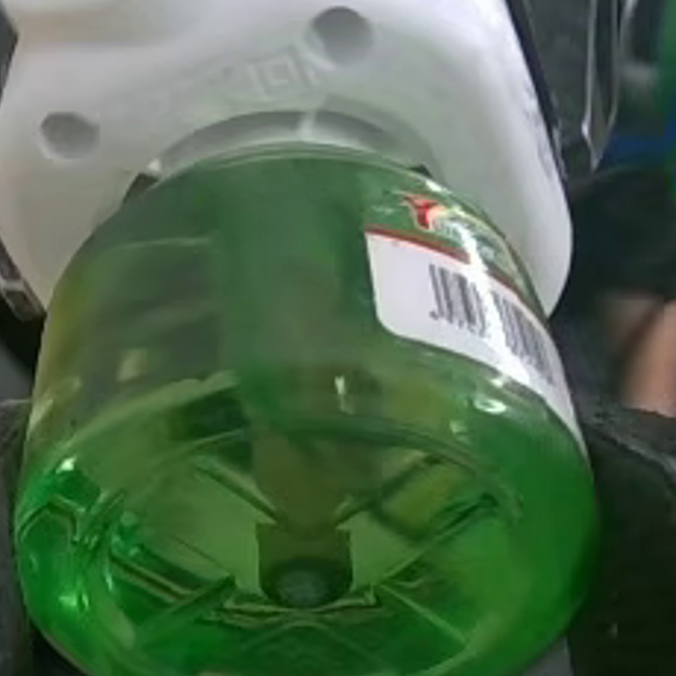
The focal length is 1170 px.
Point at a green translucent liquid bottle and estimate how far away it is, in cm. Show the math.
Pixel: (307, 509)
Edges: (34, 408), (586, 470)
Size in pixels = √((586 − 34)² + (470 − 408)²) = 555 px
True size ≈ 3.8 cm
Distance = focal length × true size / size in pixels = 1170 × 3.8 / 555 = 8.0 cm
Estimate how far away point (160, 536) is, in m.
0.08
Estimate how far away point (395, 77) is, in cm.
9.6
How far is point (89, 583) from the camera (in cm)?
8.3
